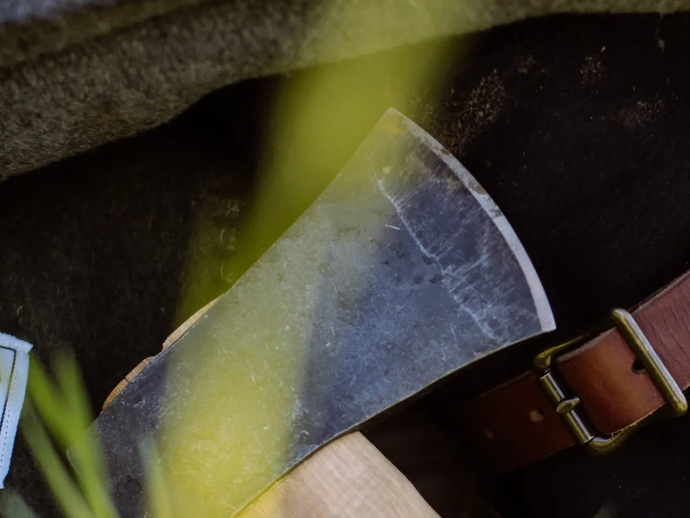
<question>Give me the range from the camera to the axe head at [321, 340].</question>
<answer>49.4 cm</answer>
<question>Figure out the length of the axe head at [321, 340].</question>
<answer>13.3 cm</answer>
